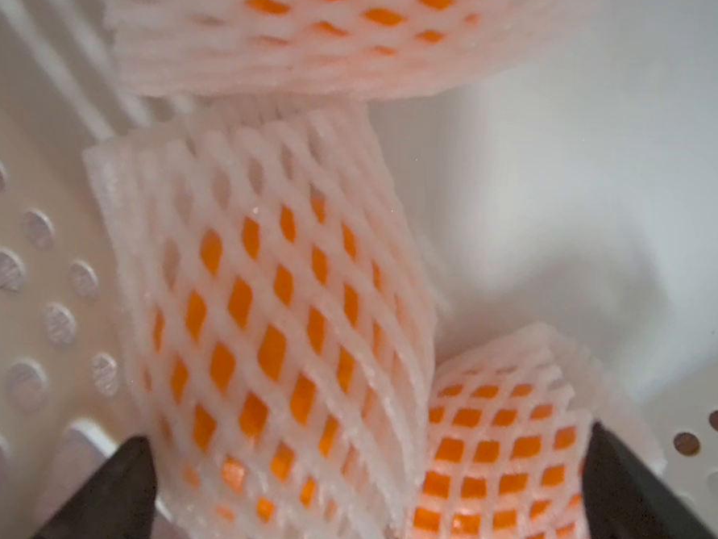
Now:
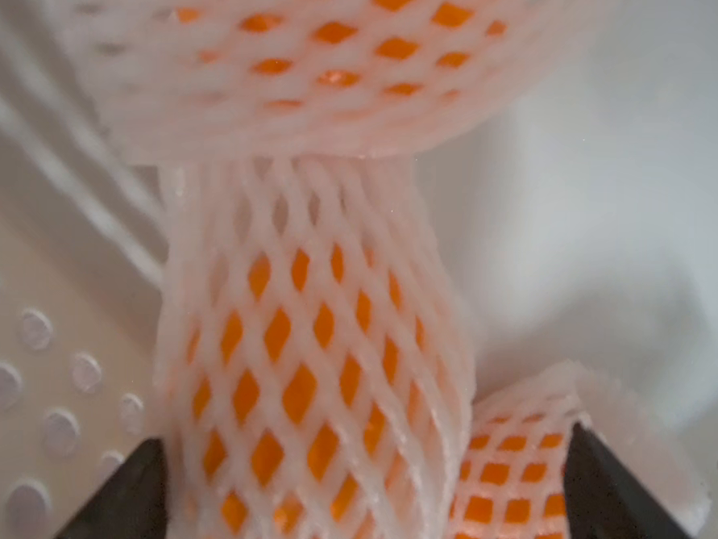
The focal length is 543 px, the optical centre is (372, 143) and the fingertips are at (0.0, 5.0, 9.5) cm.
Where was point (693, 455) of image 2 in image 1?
[653, 426]
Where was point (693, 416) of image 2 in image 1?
[655, 389]
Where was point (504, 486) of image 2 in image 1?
[474, 429]
